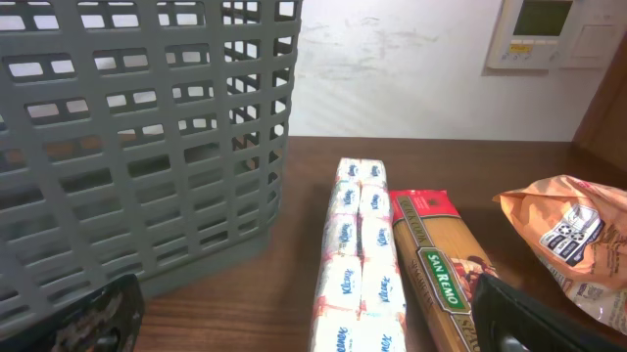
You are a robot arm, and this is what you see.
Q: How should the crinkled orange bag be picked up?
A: Gently, without squeezing hard.
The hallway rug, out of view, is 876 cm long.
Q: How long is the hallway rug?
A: The hallway rug is 876 cm long.
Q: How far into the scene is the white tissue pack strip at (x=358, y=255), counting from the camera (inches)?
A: 10.0 inches
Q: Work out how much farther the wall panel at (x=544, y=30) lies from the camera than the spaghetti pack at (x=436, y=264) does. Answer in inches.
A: 10.1 inches
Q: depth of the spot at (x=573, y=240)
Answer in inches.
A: 11.2 inches
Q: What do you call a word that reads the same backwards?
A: It is called a palindrome.
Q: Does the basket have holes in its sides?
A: Yes, its sides are covered in rows of slots.
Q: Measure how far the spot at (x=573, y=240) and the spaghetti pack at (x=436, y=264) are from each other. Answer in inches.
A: 4.9 inches
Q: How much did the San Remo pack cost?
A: I can't tell its price from the photo.
